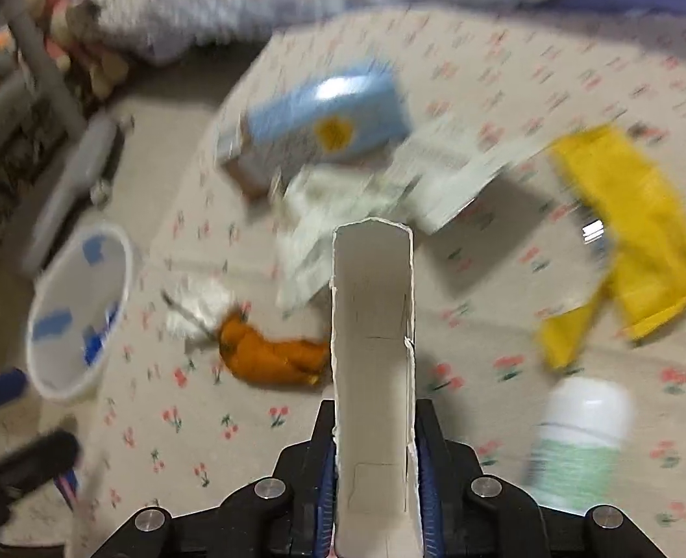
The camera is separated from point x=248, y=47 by one thousand eighty-nine millimetres.
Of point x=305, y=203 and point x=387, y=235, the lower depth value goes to point x=387, y=235.
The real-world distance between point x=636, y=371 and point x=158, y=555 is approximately one hundred ninety millimetres.
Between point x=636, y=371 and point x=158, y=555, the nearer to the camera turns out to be point x=158, y=555.
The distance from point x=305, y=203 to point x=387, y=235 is ninety-six millimetres.
